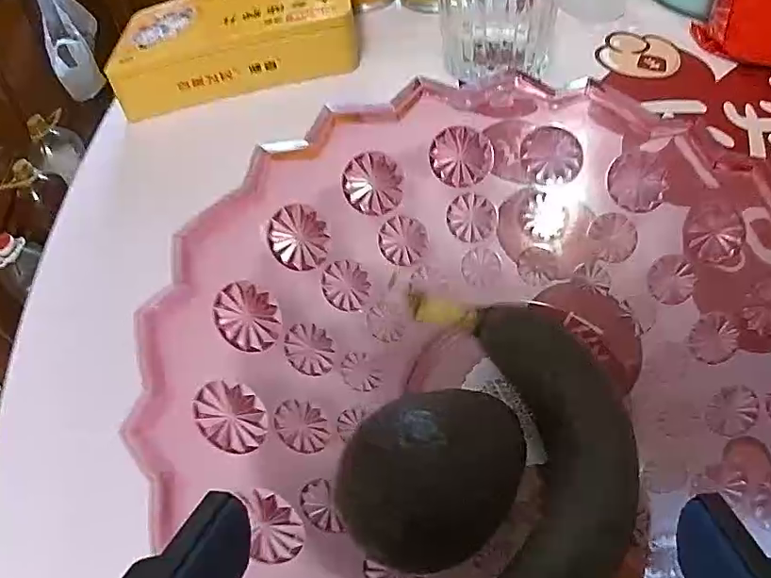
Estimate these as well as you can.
In this image, is the dark avocado at (425, 480) narrower than 9 centimeters? Reply YES or NO. YES
depth check: the yellow box at (258, 33) vs the dark avocado at (425, 480), which is farther The yellow box
